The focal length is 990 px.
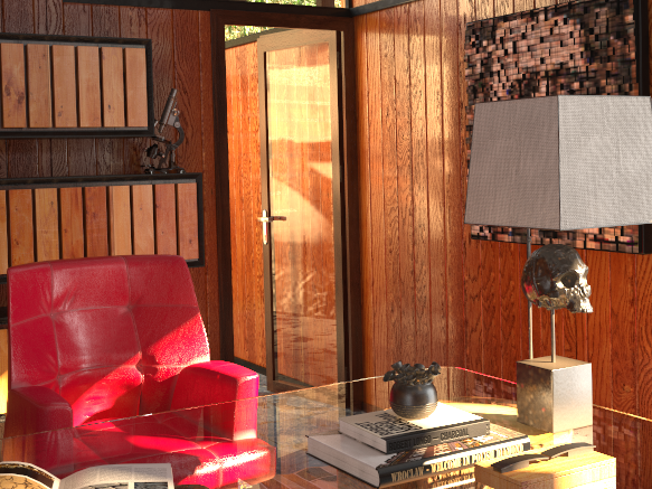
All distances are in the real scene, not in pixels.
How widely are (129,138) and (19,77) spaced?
1.99 feet

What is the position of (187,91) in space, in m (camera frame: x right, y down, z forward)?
(-0.61, -0.68, 4.36)

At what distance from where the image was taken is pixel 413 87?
436 cm

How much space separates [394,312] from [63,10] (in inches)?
77.6

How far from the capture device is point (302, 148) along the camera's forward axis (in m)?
5.07

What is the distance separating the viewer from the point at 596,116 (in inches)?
80.3

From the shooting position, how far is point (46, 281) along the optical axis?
119 inches

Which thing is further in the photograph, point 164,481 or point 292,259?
point 292,259

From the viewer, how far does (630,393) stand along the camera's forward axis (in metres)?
3.38

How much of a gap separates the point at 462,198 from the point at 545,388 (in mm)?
1989

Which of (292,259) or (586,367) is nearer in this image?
(586,367)

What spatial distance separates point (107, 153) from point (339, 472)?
8.43ft

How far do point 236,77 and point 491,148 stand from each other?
397 centimetres

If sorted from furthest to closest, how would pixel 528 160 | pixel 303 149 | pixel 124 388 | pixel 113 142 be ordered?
pixel 303 149 → pixel 113 142 → pixel 124 388 → pixel 528 160

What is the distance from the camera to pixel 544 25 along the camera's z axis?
352cm

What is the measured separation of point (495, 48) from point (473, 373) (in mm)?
1477

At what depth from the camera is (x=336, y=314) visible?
16.2ft

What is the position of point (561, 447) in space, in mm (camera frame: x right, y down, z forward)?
(455, 389, 1919)

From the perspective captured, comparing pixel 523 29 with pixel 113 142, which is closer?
pixel 523 29

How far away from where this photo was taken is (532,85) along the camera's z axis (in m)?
3.59

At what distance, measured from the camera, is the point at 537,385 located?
87.1 inches

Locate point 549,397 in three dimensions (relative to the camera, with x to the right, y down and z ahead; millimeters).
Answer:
(491, 335, 2180)

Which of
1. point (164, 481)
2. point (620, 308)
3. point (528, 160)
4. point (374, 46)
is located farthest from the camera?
point (374, 46)
